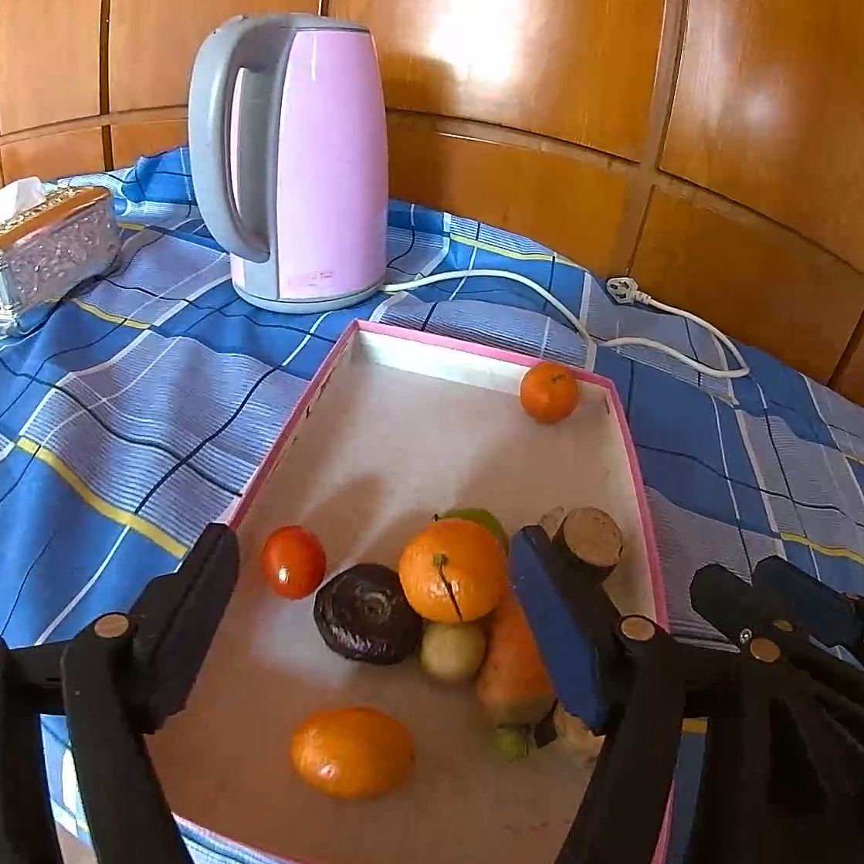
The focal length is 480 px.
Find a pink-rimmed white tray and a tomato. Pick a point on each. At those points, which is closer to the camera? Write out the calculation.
Pink-rimmed white tray: pixel (439, 360), depth ≈ 31.5 cm
Tomato: pixel (293, 560), depth ≈ 17.6 cm
Depths: 17.6 < 31.5
Closer: tomato
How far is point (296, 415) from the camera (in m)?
0.241
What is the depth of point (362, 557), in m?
0.207
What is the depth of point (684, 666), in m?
0.057
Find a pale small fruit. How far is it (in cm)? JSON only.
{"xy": [452, 650], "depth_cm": 15.5}
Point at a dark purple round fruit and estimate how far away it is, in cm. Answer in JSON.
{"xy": [366, 611], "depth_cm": 16.3}
